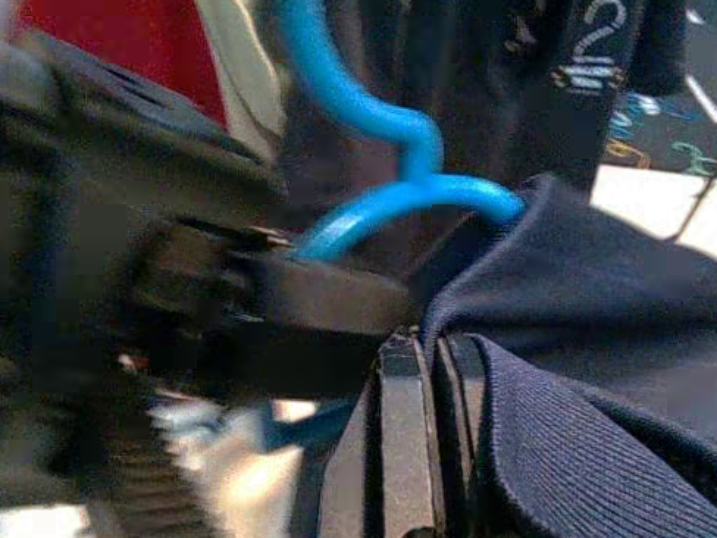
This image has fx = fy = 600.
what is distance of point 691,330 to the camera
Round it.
Approx. 15 cm.

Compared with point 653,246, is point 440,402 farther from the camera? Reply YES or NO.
NO.

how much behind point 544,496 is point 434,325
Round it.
Approx. 4 cm.

